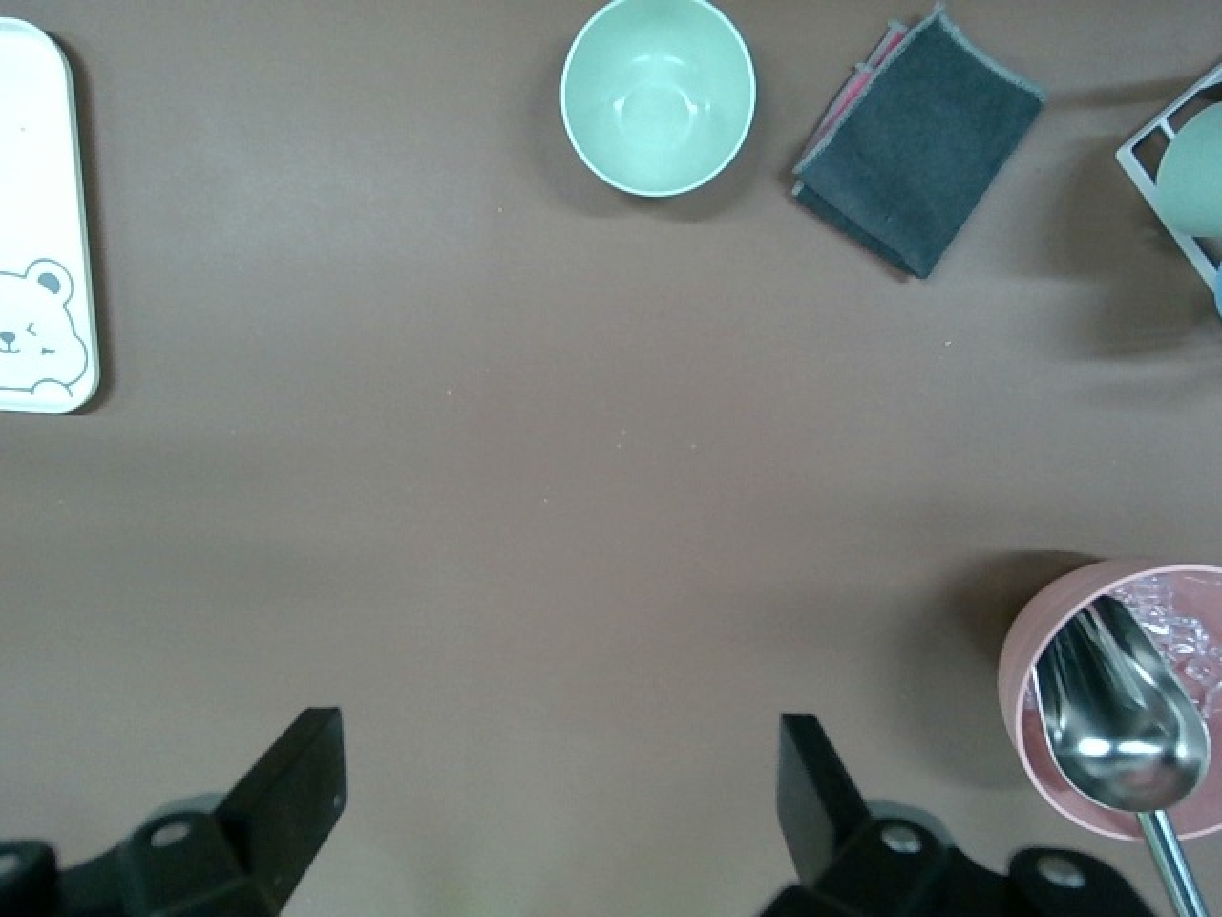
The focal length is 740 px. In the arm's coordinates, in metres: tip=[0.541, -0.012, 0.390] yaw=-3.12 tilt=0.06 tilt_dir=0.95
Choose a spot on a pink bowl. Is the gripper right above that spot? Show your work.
Pink bowl: pixel (1012, 677)
Where the gripper would land: (615, 454)
Gap right in the image ≈ 0.271 m
Gap up in the image ≈ -0.146 m
Image right, in the arm's axes = (cos(yaw), sin(yaw)) = (cos(-3.12), sin(-3.12)) = (-1.000, -0.022)
Image up, in the arm's axes = (-sin(yaw), cos(yaw)) = (0.022, -1.000)
Move = gap right · image right + gap up · image up = 0.271 · (-1.000, -0.022) + (-0.146) · (0.022, -1.000) = (-0.274, 0.140) m
New position = tip + move = (0.541, -0.012) + (-0.274, 0.140) = (0.267, 0.128) m
Length of the move = √((-0.274)² + 0.140²) = 0.308 m
Lined up (within 0.02 m)? 0.308 ≥ 0.02, so no
